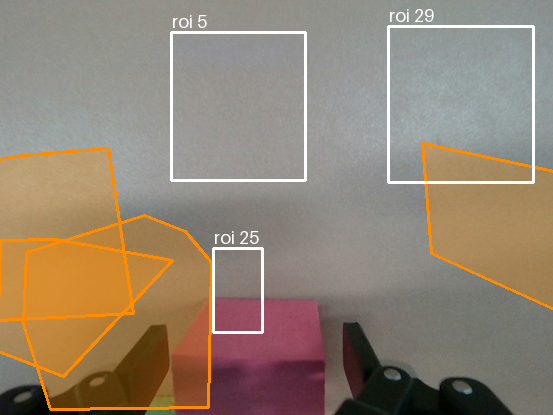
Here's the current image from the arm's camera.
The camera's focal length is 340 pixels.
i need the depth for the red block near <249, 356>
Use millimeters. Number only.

128

